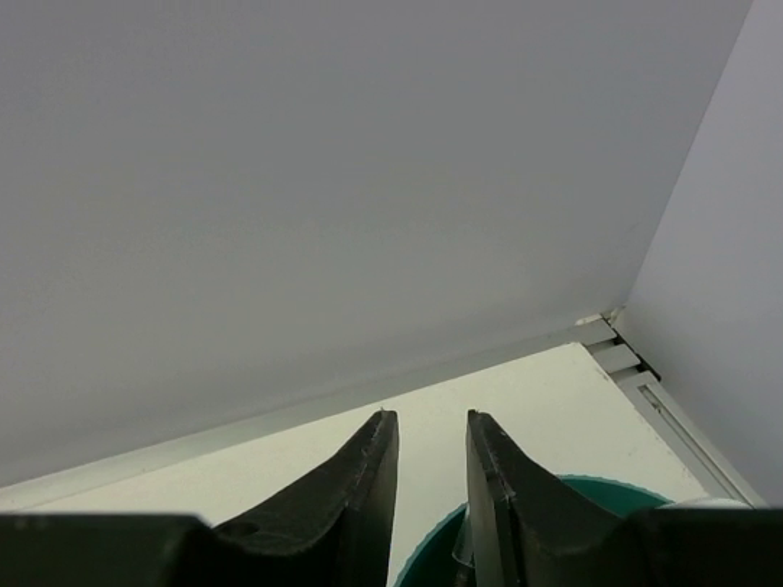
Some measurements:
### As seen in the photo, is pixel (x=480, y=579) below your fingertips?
yes

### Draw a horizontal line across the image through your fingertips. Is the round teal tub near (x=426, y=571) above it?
no

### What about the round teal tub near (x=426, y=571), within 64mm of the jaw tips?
no

